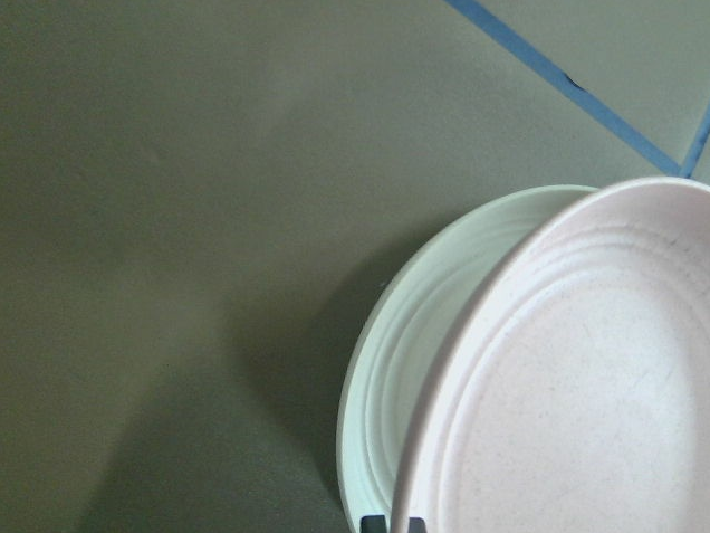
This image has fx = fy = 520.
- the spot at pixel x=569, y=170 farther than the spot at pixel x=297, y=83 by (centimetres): 5
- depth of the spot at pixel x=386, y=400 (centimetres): 22
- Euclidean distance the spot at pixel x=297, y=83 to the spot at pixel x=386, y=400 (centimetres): 14
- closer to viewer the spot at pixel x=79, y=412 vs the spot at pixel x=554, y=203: spot at pixel x=79, y=412
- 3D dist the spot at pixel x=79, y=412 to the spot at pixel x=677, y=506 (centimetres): 24
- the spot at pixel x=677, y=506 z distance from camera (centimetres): 22
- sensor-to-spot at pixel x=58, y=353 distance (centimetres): 19
